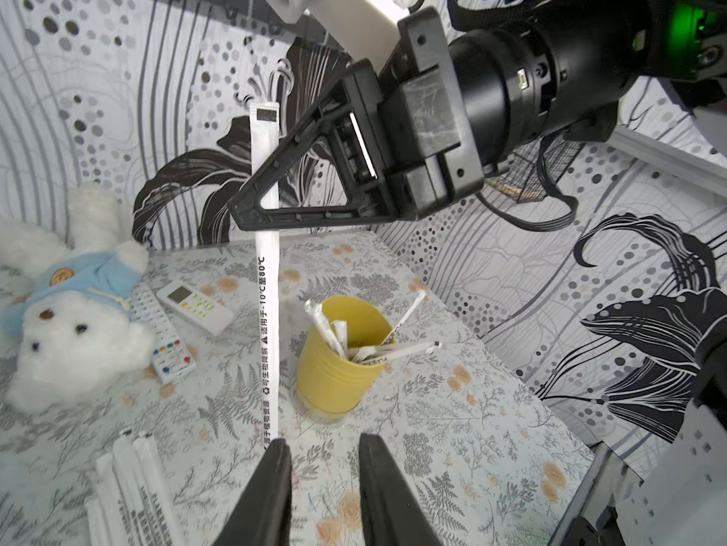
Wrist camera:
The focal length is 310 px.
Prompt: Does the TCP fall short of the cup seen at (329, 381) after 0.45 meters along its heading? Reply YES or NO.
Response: NO

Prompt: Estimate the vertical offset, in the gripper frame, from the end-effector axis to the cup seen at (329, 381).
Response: down by 0.190 meters

